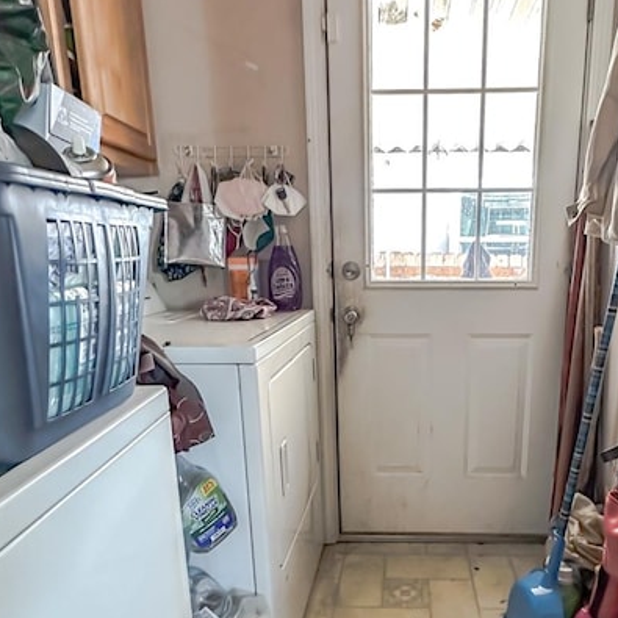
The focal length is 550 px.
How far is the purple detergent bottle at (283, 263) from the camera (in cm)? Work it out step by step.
Edge pixels: (282, 225), (286, 311)
Physical size ≈ 30.7 cm
Size in pixels = √((286 − 282)² + (311 − 225)²) = 86 px
Distance = focal length × physical size ÷ size in pixels = 550 × 30.7 ÷ 86 = 196.3 cm
